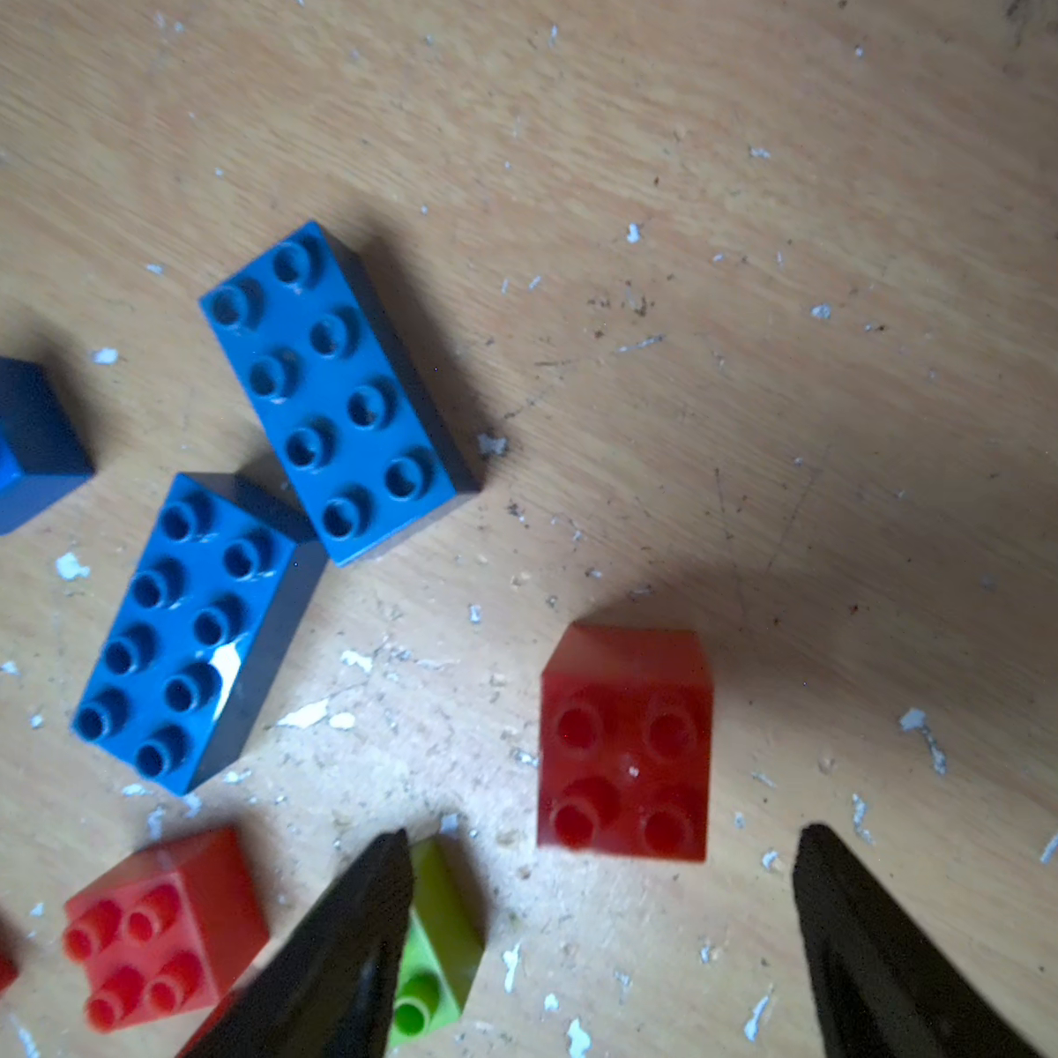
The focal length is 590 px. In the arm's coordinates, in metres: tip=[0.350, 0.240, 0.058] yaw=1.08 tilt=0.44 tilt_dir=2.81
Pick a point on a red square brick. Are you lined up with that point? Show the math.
Red square brick: at (623, 741)
Spot straight below the gripper: (593, 834)
Error right in the picture ≈ 0.005 m
Error up in the picture ≈ 0.015 m
Picture right, in the arm's axes = (cos(yaw), sin(yaw)) = (cos(1.08), sin(1.08)) = (0.471, 0.882)
Picture up, in the arm's axes = (-sin(yaw), cos(yaw)) = (-0.882, 0.471)
Move = error right × picture right + error up × picture up = 0.005 × (0.471, 0.882) + 0.015 × (-0.882, 0.471) = (-0.011, 0.011) m
New position = tip + move = (0.350, 0.240) + (-0.011, 0.011) = (0.339, 0.251) m
Distance to move = √((-0.011)² + 0.011²) = 0.016 m
Lined up (within 0.02 m)? 0.016 < 0.02, so yes
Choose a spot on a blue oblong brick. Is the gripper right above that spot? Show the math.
Blue oblong brick: at (197, 632)
Spot straight below the gripper: (593, 834)
Error right in the picture ≈ -0.088 m
Error up in the picture ≈ 0.028 m
Picture right, in the arm's axes = (cos(yaw), sin(yaw)) = (cos(1.08), sin(1.08)) = (0.471, 0.882)
Picture up, in the arm's axes = (-sin(yaw), cos(yaw)) = (-0.882, 0.471)
Move = error right × picture right + error up × picture up = -0.088 × (0.471, 0.882) + 0.028 × (-0.882, 0.471) = (-0.066, -0.064) m
New position = tip + move = (0.350, 0.240) + (-0.066, -0.064) = (0.284, 0.176) m
Distance to move = √((-0.066)² + (-0.064)²) = 0.092 m
Lined up (within 0.02 m)? 0.092 ≥ 0.02, so no
